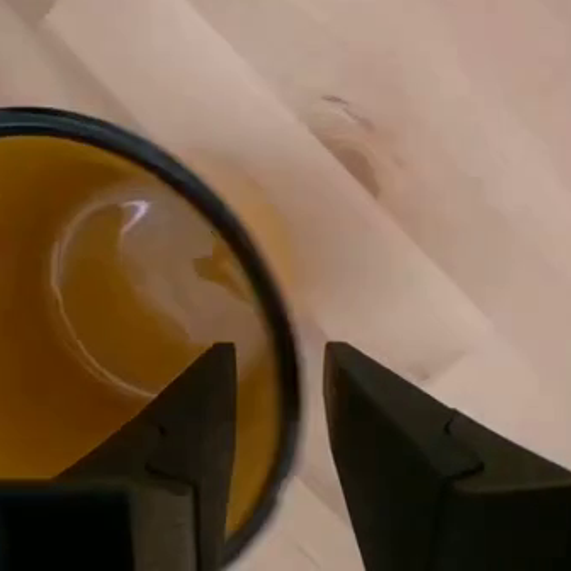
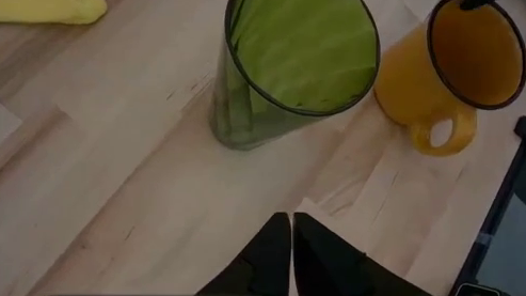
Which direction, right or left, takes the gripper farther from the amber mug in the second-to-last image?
Right.
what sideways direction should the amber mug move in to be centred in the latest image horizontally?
Left.
